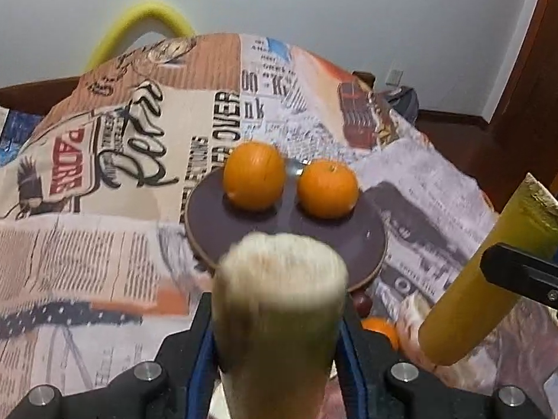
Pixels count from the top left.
I need the dark round plate near (216, 225) at the newspaper-print cloth near (58, 273). Do I move it left or right in the picture? left
Which direction, right or left, gets the newspaper-print cloth near (58, 273) over to the small orange near (252, 179)? right
Do you think the small orange near (252, 179) is too wide for the gripper fingers if they open to 10 cm? Reply YES or NO. NO.
which way does the small orange near (252, 179) move in the image to get to the newspaper-print cloth near (58, 273), up or down? down
